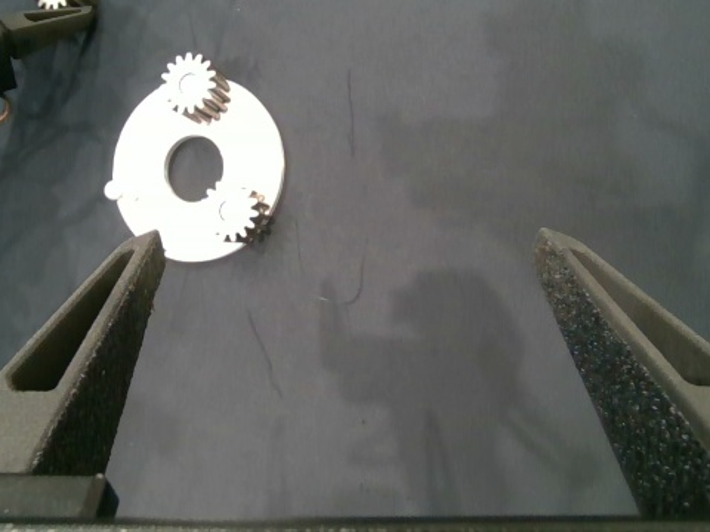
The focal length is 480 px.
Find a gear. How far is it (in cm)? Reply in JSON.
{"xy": [197, 86], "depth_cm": 32.5}
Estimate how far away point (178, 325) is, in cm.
36.8
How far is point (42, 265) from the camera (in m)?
0.402
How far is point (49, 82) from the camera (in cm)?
39.9
